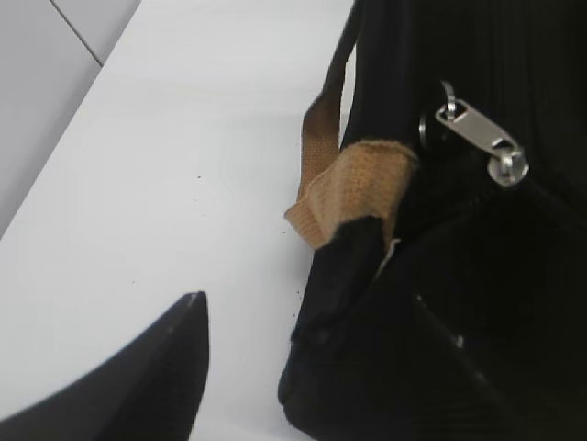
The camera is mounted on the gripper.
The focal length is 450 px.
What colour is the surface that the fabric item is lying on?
The surface is white.
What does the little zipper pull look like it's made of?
It looks like it's made of shiny metal.
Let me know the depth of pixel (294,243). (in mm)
348 mm.
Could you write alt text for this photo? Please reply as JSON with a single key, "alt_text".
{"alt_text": "Close-up of a dark fabric item with a zipper pull and a brown fabric piece, resting on a pale surface."}
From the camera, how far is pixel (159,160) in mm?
446 mm.
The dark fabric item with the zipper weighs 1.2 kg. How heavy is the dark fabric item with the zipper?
1.2 kg
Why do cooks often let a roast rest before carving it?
Resting helps the meat hold on to its juices when it is cut.
